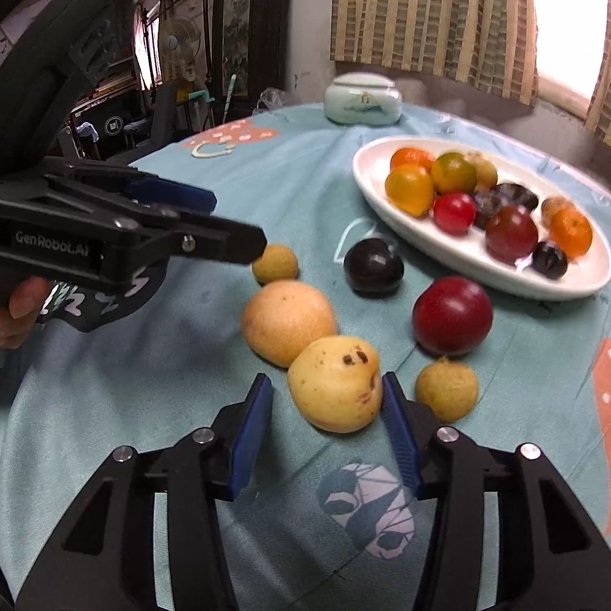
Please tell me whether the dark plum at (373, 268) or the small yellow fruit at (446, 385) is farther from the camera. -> the dark plum
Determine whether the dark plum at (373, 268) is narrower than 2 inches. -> yes
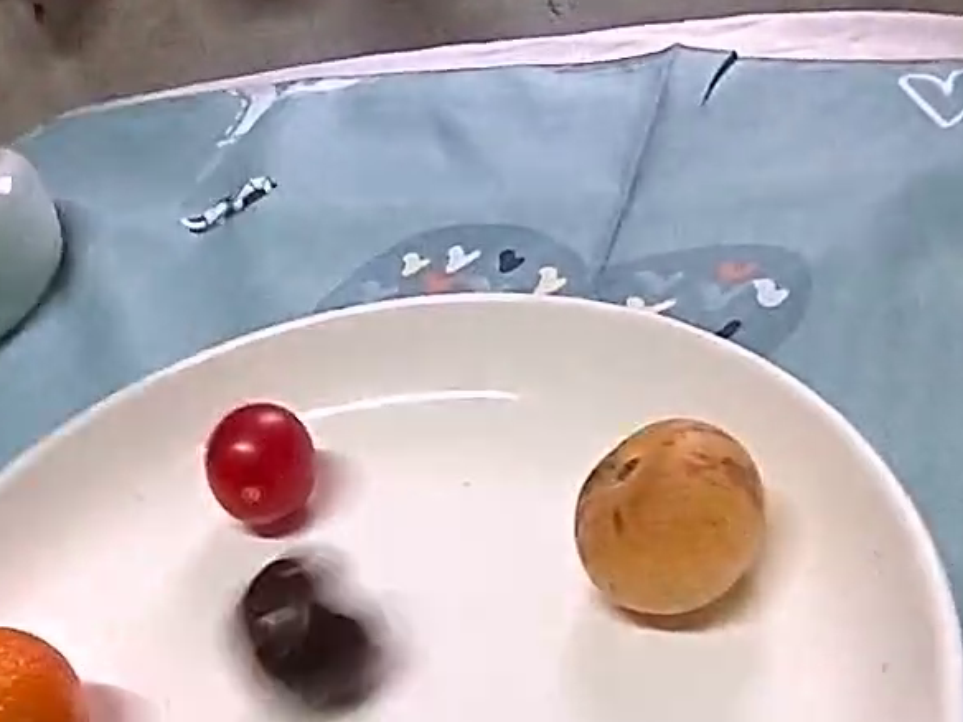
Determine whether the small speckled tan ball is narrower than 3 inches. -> yes
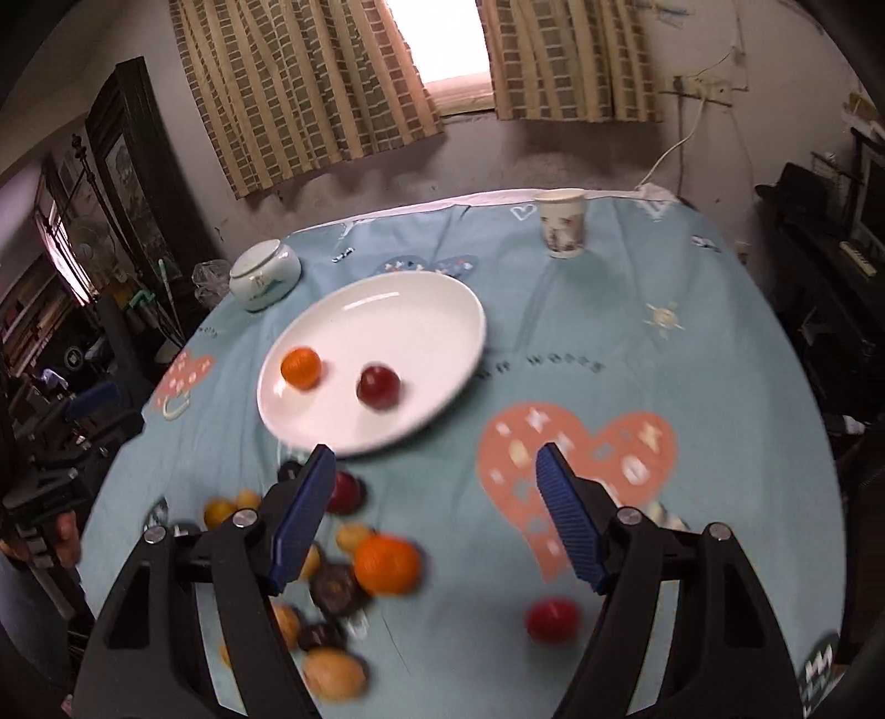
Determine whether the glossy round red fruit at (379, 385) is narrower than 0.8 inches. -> no
